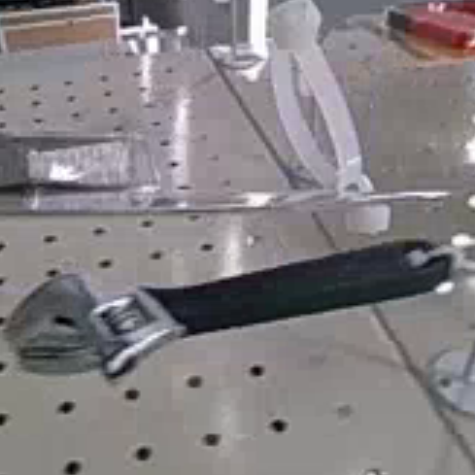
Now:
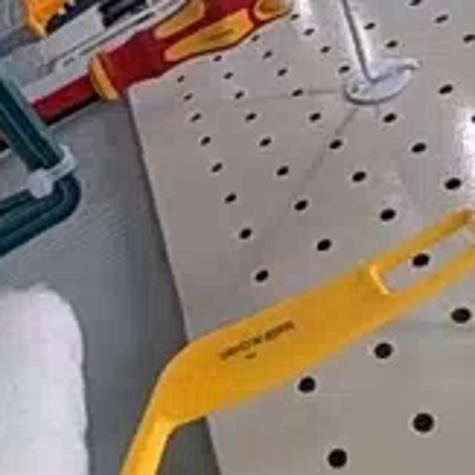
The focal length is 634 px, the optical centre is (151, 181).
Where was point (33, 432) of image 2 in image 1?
out of view
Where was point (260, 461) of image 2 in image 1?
out of view
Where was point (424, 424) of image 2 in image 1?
out of view
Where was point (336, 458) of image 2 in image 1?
out of view
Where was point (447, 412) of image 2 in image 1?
out of view
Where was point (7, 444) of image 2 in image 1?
out of view
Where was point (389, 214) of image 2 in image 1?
out of view
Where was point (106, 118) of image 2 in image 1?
out of view
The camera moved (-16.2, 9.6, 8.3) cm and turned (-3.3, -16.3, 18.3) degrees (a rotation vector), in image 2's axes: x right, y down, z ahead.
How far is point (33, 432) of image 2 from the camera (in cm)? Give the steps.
In image 1: out of view, so can't triangulate
Estimated depth: about 15.3 cm
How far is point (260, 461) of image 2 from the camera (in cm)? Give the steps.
In image 1: out of view, so can't triangulate
Estimated depth: about 21.2 cm
